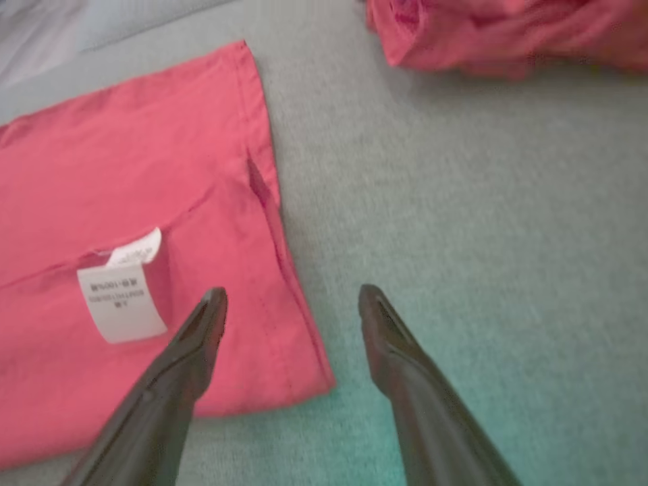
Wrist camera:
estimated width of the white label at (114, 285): 25 mm.
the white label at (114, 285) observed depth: 124 mm.
